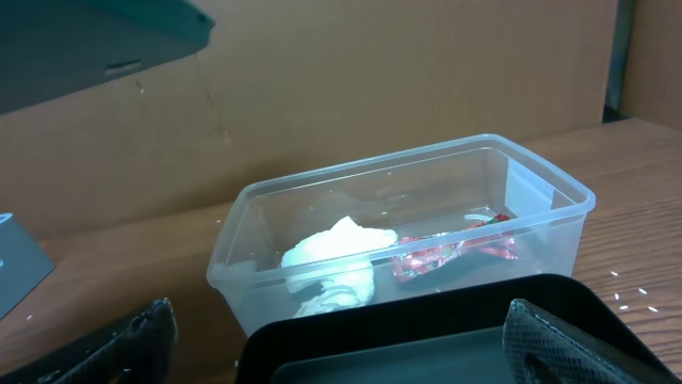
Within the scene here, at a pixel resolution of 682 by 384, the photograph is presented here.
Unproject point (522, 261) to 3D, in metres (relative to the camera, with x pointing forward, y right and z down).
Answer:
(0.289, 0.155, 0.060)

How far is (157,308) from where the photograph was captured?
3.43 inches

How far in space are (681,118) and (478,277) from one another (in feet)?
1.680

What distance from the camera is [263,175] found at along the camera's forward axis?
628 millimetres

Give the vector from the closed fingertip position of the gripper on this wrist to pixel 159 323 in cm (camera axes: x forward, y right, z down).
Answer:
(-0.7, -4.5, -0.1)

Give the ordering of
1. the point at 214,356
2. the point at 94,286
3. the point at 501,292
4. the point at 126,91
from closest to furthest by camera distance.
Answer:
the point at 501,292, the point at 214,356, the point at 94,286, the point at 126,91

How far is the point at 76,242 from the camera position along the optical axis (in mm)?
627

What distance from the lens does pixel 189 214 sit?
2.085 ft

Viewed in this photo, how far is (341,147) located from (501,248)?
37.6 centimetres

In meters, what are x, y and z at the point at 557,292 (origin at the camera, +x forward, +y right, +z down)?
(0.270, 0.173, 0.080)

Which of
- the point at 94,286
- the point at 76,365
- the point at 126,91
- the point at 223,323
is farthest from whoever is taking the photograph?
the point at 126,91

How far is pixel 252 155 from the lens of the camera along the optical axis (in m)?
0.609

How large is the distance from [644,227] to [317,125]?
0.452 meters

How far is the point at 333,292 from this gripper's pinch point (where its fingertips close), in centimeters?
21.4

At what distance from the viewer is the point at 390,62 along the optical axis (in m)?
0.552

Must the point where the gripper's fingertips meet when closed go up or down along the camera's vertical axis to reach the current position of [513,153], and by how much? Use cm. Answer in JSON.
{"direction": "up", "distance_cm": 7.5}

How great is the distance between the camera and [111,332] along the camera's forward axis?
7.1 centimetres

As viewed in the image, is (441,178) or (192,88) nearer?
(441,178)

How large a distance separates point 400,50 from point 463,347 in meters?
0.438

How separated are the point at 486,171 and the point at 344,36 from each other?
29.4cm

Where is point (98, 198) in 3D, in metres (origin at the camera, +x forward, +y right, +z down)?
(0.633, -0.442, 0.015)

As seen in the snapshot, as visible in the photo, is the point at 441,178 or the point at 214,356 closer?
the point at 214,356

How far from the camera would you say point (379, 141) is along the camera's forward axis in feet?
2.006

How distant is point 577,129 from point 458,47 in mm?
274

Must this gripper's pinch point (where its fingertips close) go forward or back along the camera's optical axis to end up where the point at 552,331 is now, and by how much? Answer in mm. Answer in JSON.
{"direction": "back", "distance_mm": 20}

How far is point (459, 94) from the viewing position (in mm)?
582

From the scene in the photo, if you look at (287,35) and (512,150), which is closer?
(512,150)
